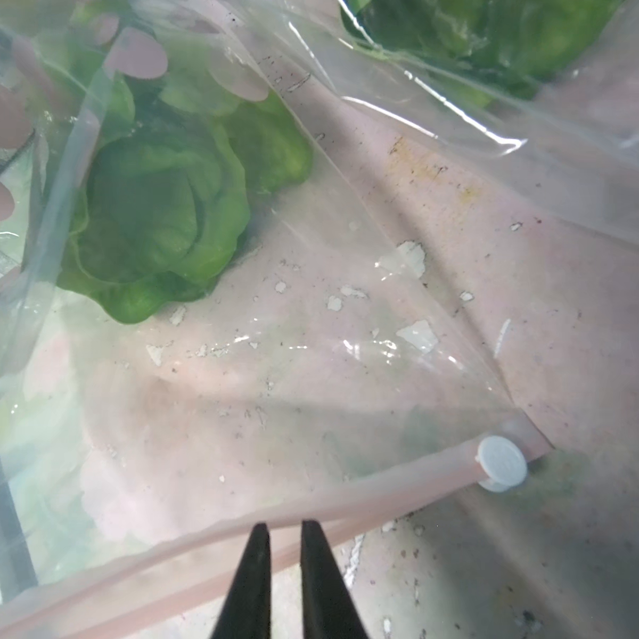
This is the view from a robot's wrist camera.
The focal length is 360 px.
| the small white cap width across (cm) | 1.6 |
